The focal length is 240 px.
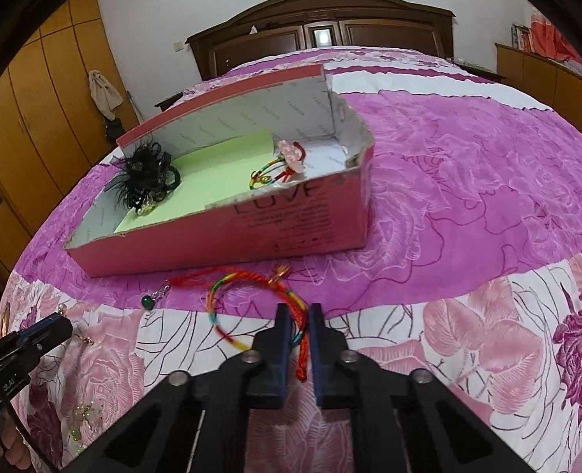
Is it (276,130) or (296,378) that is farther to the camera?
(276,130)

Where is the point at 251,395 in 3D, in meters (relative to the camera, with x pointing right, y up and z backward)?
(-0.013, -0.050, -0.063)

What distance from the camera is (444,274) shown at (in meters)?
0.11

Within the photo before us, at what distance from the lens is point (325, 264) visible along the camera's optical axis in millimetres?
132

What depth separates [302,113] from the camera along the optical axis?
0.22 metres

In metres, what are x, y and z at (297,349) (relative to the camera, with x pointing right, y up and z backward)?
(0.003, -0.052, -0.102)

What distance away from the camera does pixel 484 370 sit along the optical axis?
6.7cm

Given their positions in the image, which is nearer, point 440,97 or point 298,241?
point 298,241

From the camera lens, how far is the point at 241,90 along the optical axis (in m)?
0.20

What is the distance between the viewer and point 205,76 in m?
1.55

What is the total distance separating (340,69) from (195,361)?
0.88m

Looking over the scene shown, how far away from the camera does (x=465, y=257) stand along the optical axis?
0.361 ft

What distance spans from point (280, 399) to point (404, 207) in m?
0.13

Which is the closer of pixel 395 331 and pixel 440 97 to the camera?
pixel 395 331

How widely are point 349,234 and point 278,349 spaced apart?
0.234 ft

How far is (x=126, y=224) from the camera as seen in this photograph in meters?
0.23

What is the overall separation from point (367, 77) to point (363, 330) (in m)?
0.62

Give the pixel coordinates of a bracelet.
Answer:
(254,292)
